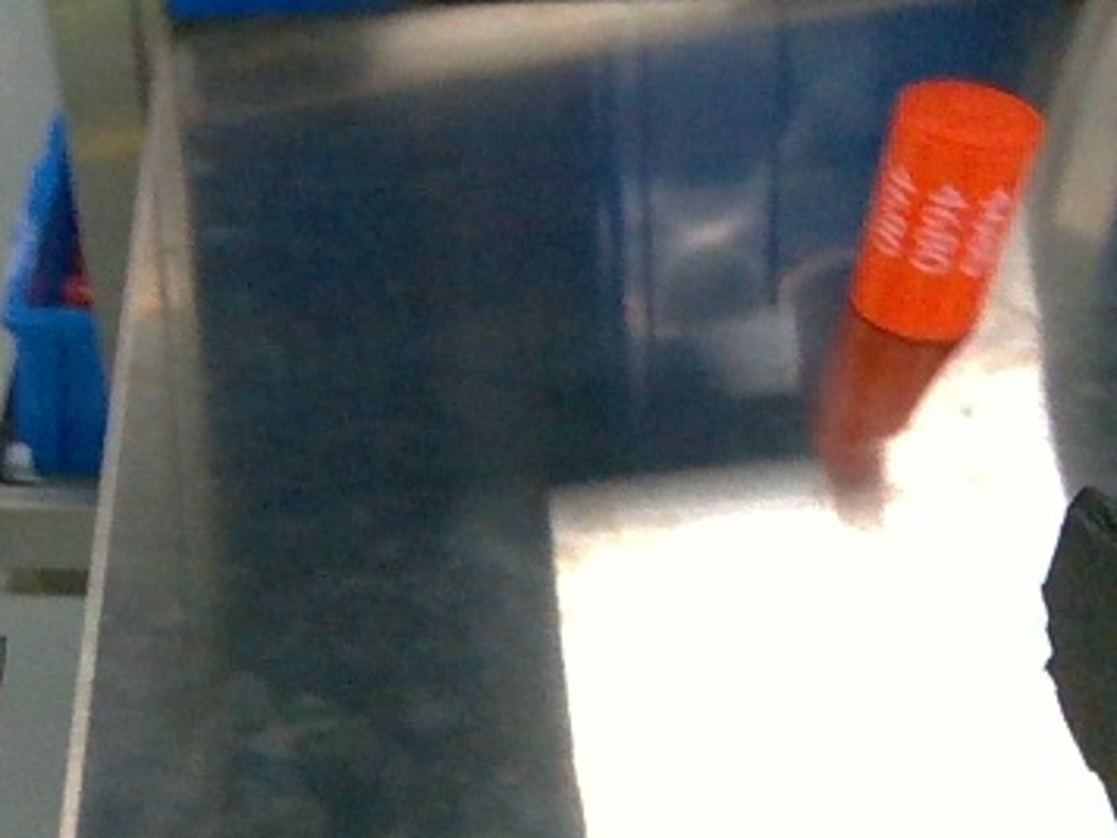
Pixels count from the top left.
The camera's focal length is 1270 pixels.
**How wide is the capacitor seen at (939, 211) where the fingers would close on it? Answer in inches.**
Somewhere near 1.8 in.

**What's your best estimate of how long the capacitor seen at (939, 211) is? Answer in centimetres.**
About 9.4 cm, I think.

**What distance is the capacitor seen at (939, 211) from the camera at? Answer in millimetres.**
432 mm or so.

